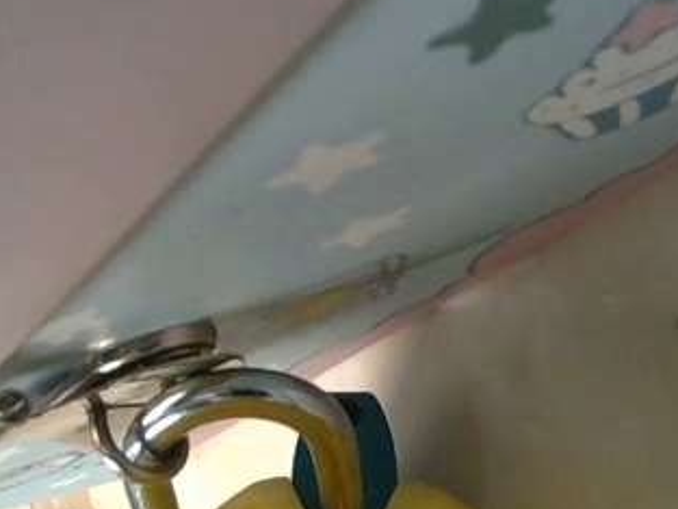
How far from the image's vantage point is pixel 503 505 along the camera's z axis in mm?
101

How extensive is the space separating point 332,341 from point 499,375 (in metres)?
0.02

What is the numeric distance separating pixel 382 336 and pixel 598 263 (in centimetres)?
3.2

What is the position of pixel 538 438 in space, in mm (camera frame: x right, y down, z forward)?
(22, 21, 97)

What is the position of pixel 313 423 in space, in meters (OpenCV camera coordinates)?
(-0.003, 0.017, 0.085)

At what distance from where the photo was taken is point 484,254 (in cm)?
9.1

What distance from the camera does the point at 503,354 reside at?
99 millimetres

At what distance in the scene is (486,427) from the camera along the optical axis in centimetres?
10.2

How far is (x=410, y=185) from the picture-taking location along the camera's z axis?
6.8 centimetres

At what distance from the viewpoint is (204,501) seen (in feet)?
0.48

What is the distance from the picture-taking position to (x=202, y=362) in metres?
0.09

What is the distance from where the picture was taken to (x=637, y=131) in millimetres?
72

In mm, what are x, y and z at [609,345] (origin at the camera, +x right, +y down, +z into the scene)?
(28, 9, 90)

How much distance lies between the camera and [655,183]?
0.09m
